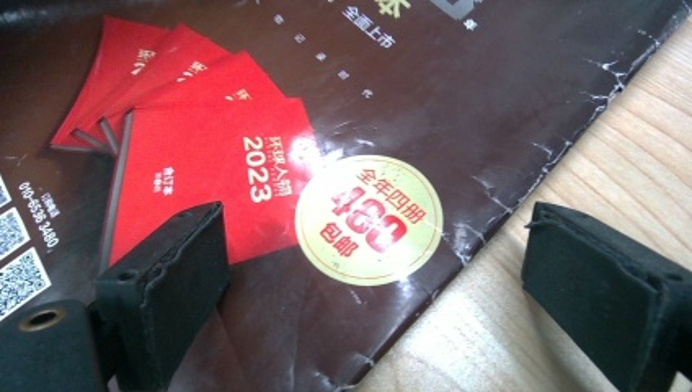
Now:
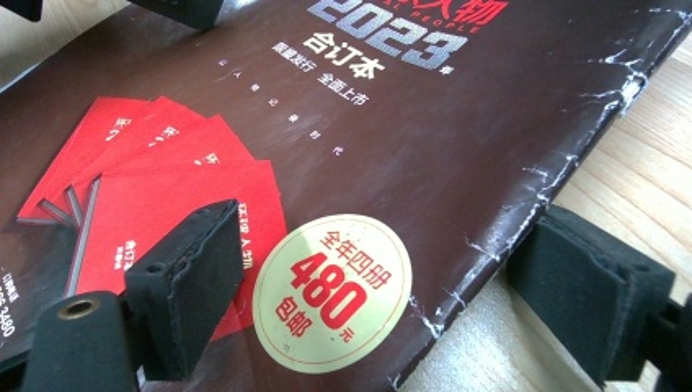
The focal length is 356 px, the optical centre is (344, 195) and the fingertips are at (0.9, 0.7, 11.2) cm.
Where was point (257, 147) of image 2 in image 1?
[286, 85]
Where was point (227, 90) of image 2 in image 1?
[250, 21]
